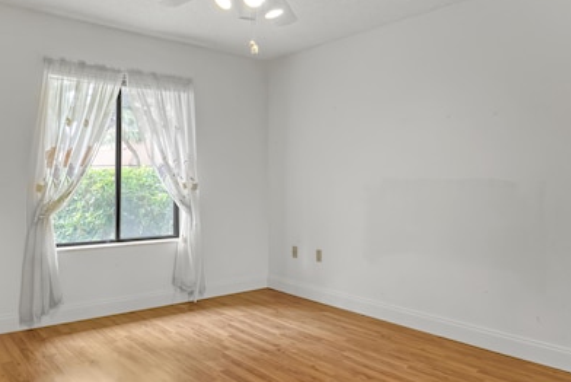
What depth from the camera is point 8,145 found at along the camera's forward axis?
378 cm

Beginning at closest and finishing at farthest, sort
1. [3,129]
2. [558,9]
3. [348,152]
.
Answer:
1. [558,9]
2. [3,129]
3. [348,152]

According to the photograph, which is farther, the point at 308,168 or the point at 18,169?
the point at 308,168

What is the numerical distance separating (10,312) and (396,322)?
10.4ft

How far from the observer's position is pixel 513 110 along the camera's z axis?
322 cm

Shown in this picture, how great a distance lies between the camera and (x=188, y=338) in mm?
3627

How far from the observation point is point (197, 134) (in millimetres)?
4829

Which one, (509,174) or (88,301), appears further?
(88,301)

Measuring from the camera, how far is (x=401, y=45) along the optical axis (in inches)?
155

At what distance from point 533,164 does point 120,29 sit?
3678mm

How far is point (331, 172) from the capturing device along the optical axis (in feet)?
15.2

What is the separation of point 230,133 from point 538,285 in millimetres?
3311

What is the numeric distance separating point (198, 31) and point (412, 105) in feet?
6.82

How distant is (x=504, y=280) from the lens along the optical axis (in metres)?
3.25

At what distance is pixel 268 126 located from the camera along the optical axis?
536 cm

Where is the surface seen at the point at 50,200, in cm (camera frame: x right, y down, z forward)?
(-194, 8, 389)

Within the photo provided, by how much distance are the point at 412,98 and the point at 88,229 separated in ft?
10.2

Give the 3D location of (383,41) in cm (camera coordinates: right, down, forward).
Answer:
(89, -134, 408)

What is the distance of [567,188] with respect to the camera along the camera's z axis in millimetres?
2939

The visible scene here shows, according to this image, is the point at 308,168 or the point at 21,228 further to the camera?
the point at 308,168

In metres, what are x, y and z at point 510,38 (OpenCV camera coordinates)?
(1.61, -1.09, 3.22)

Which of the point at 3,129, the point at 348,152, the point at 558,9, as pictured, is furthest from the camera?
the point at 348,152

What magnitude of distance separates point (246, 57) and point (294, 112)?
0.87 meters
